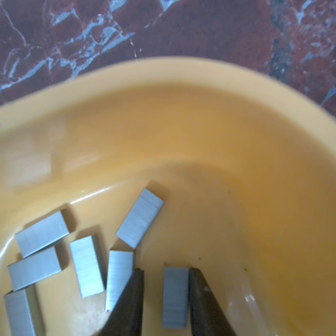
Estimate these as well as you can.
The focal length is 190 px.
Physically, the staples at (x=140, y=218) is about 2.7 centimetres in length.
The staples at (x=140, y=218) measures 1.2 centimetres across.
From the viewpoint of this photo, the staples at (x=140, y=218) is 9.6 centimetres away.
